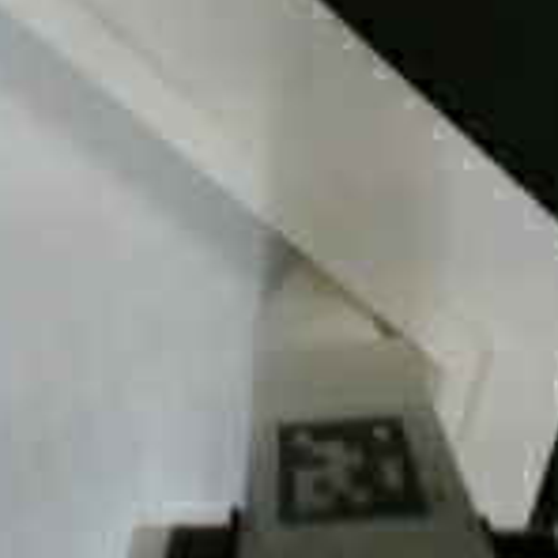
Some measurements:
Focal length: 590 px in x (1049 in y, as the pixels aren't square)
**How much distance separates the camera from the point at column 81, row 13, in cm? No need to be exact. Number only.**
11

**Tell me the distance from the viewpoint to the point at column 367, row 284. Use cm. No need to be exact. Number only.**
12

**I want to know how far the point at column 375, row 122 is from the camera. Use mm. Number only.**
118

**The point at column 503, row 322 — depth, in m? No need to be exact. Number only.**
0.13

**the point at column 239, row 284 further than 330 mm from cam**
No

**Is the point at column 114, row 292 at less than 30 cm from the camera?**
Yes

